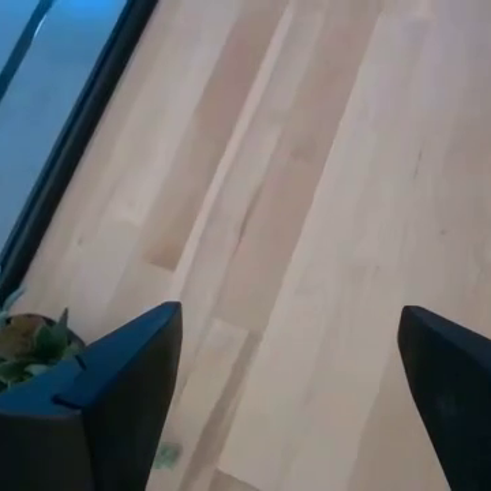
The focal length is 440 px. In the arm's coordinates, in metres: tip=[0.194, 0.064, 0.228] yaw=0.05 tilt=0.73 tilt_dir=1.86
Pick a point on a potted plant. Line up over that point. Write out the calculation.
Potted plant: pixel (3, 340)
Going straight down, the gripper lands at: (333, 385)
Offset right in the picture ≈ -0.210 m
Offset up in the picture ≈ 0.025 m
Picture right, in the arm's axes = (cos(yaw), sin(yaw)) = (cos(0.05), sin(0.05)) = (0.999, 0.050)
Picture up, in the arm's axes = (-sin(yaw), cos(yaw)) = (-0.050, 0.999)
Move = offset right × picture right + offset up × picture up = -0.210 × (0.999, 0.050) + 0.025 × (-0.050, 0.999) = (-0.211, 0.014) m
Goal = tip + move = (0.194, 0.064) + (-0.211, 0.014) = (-0.017, 0.078) m
Distance to move = √((-0.211)² + 0.014²) = 0.211 m
Lined up to begin with (within 0.02 m)? 0.211 ≥ 0.02, so no
